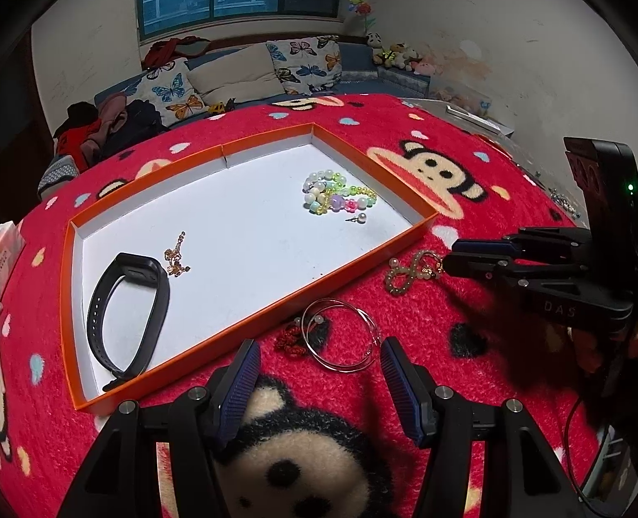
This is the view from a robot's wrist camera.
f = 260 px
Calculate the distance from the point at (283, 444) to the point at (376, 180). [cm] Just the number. 23
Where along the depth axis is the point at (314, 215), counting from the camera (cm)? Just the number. 22
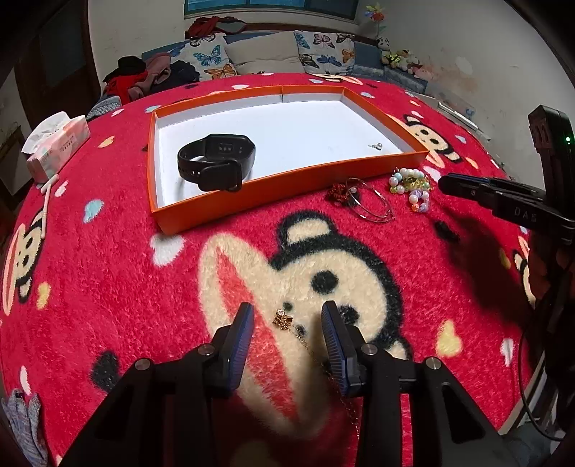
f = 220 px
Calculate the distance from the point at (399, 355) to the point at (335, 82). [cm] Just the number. 52
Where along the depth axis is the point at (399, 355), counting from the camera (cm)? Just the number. 12
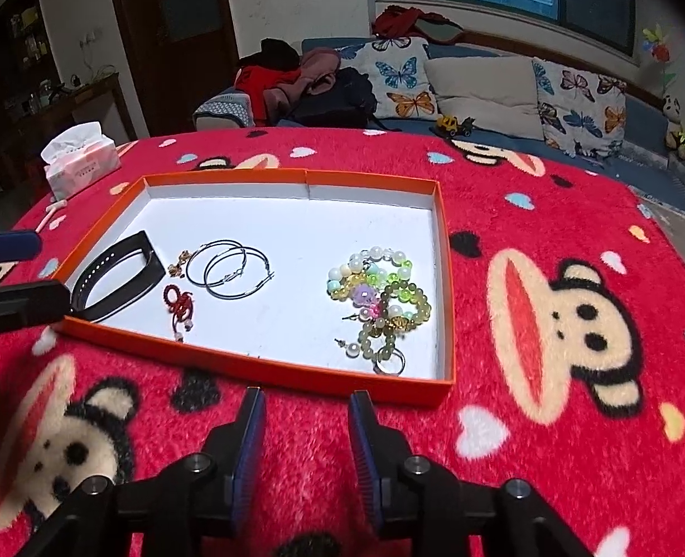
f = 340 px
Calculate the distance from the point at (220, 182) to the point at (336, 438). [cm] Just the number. 26
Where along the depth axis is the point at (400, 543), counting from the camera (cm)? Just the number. 12
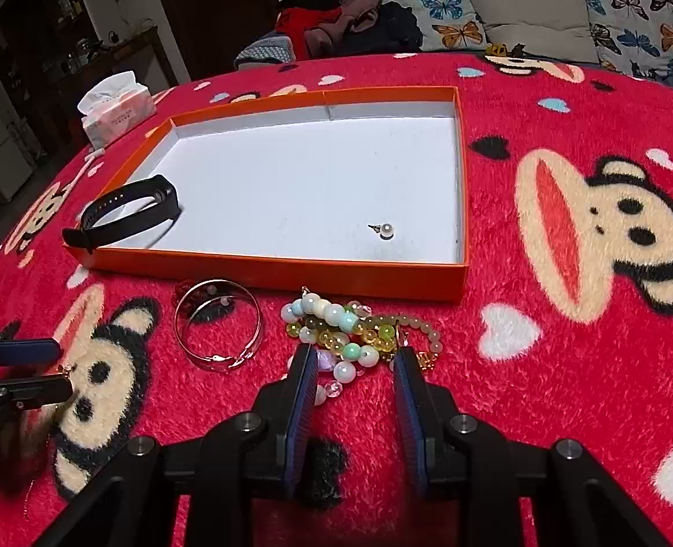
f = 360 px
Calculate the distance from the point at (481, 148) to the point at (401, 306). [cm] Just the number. 15
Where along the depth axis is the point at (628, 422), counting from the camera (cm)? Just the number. 11
